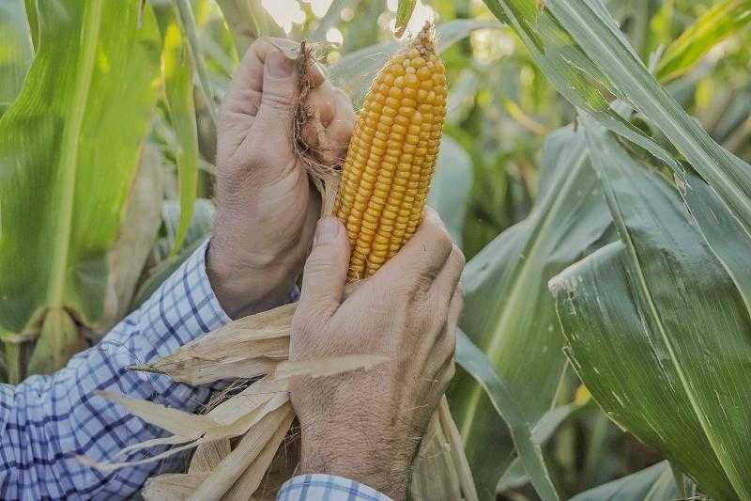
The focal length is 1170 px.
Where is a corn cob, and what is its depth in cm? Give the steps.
Location: (392, 154)
Opposite edges: (359, 278), (428, 24)
Size in pixels = √((428 - 359)² + (278 - 24)²) = 263 px
Real size ≈ 15.9 cm
Distance from the camera = focal length × real size / size in pixels = 1170 × 15.9 / 263 = 70.7 cm
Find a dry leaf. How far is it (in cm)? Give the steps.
Location: (231, 351)
Opposite edges: (130, 367), (289, 330)
Size in pixels = √((289 - 130)² + (367 - 330)²) = 163 px
Real size ≈ 10.3 cm
Distance from the camera = focal length × real size / size in pixels = 1170 × 10.3 / 163 = 73.9 cm
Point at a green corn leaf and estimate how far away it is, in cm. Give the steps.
Location: (527, 303)
Opposite edges: (479, 492), (577, 133)
Size in pixels = √((577 - 479)² + (492 - 133)²) = 372 px
Real size ≈ 29.5 cm
Distance from the camera = focal length × real size / size in pixels = 1170 × 29.5 / 372 = 92.8 cm
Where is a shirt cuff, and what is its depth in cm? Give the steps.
Location: (327, 490)
Opposite edges: (282, 487), (392, 500)
Size in pixels = √((392 - 282)² + (500 - 487)²) = 111 px
Real size ≈ 6.6 cm
Distance from the camera = focal length × real size / size in pixels = 1170 × 6.6 / 111 = 69.6 cm
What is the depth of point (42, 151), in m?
0.85
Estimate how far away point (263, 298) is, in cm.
81.7
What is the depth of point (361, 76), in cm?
83.1
